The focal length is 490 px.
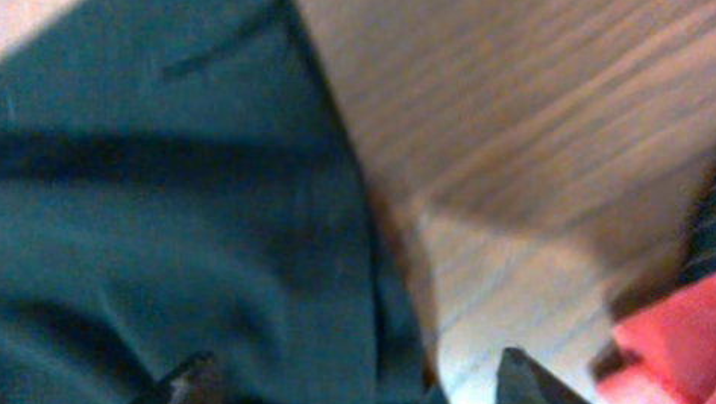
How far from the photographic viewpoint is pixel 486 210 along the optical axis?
0.14 metres

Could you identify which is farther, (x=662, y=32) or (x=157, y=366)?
(x=157, y=366)

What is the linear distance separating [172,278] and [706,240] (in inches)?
5.99

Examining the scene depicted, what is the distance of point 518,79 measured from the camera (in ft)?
0.43

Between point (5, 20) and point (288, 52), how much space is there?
4.42 inches

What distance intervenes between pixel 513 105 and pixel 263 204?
7.8 cm

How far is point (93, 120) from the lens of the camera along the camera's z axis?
0.550ft

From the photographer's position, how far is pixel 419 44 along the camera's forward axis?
13.7 cm

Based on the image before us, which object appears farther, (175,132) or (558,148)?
(175,132)

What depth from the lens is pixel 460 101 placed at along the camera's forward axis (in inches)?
5.31

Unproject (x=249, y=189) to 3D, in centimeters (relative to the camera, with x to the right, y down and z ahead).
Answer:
(-3.3, -0.4, 15.2)

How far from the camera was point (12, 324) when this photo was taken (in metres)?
0.18

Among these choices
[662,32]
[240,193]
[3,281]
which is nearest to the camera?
[662,32]

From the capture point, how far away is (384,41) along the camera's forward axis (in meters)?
0.14

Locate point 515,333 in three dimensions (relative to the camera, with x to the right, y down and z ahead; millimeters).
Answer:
(43, 36, 135)

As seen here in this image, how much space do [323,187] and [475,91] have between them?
1.99 inches

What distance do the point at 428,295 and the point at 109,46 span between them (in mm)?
132

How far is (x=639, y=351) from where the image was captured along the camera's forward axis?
0.12 meters

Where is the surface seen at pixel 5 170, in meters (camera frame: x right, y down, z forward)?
(-0.129, -0.011, 0.177)

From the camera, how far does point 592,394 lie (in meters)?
0.13

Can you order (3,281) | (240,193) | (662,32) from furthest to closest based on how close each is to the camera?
(3,281) > (240,193) > (662,32)

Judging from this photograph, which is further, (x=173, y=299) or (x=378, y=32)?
(x=173, y=299)
